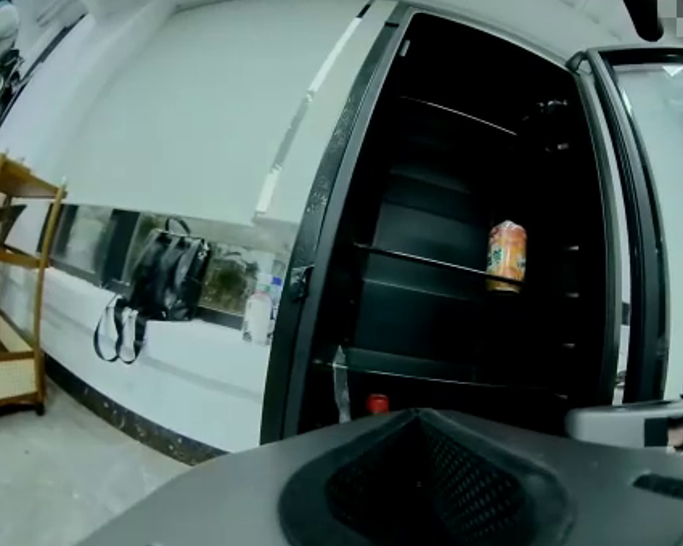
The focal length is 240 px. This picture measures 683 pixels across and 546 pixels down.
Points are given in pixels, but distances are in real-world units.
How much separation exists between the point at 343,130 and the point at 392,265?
31.6cm

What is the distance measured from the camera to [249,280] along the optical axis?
1.000 meters

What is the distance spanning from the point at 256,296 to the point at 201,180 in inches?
23.09

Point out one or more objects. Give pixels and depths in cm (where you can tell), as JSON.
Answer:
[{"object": "fridge shelf", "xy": [425, 260]}, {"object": "orange can", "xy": [507, 249], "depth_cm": 32.3}]

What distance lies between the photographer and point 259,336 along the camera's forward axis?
0.699 metres

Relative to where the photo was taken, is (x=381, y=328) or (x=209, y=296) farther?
(x=209, y=296)

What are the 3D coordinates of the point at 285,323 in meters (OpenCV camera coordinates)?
(-0.047, 0.041, 0.202)

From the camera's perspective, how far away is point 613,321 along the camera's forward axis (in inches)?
6.39

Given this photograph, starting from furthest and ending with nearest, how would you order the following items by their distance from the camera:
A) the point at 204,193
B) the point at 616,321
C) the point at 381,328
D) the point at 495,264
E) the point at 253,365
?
the point at 204,193 → the point at 253,365 → the point at 381,328 → the point at 495,264 → the point at 616,321

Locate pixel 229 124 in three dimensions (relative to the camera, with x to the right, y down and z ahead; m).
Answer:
(-0.512, -0.635, 0.988)

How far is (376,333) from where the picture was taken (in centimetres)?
48.1

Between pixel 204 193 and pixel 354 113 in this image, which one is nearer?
pixel 354 113

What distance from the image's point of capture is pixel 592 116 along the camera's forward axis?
21.7cm

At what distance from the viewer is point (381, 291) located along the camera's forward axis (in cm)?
49.6

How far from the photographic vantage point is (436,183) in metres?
0.502

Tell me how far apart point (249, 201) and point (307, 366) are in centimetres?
84.5

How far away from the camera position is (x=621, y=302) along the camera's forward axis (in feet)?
0.529

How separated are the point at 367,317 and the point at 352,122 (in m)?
0.355
